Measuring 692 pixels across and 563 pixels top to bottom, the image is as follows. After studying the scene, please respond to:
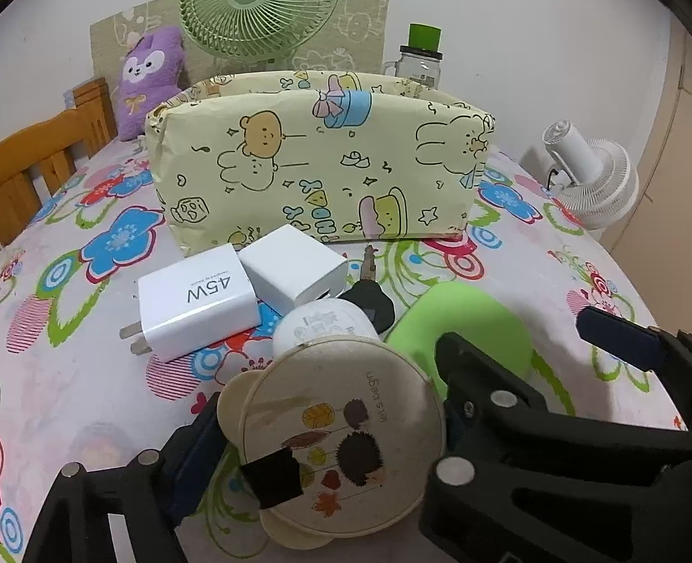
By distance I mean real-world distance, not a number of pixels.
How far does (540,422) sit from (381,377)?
0.183 ft

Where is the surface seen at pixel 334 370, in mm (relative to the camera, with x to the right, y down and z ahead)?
(-4, 29, 96)

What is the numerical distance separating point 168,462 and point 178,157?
0.437ft

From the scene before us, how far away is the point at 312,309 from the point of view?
5.00 inches

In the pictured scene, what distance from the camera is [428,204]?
183mm

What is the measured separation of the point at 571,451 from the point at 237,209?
0.176 meters

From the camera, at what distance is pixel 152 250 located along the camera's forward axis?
7.29 inches

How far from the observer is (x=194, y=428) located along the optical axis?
7.8 cm

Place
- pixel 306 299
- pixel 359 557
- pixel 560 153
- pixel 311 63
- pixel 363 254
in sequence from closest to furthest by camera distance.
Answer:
pixel 359 557
pixel 306 299
pixel 363 254
pixel 311 63
pixel 560 153

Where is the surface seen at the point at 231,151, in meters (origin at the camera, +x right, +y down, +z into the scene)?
(-0.055, -0.065, 0.132)

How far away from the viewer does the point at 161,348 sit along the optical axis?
0.387ft

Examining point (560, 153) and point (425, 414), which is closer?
point (425, 414)

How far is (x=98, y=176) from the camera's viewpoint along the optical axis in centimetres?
29.2

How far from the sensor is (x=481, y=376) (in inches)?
3.23

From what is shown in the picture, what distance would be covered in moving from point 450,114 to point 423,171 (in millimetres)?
39

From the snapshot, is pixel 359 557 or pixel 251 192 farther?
pixel 251 192

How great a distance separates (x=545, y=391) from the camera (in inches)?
5.21
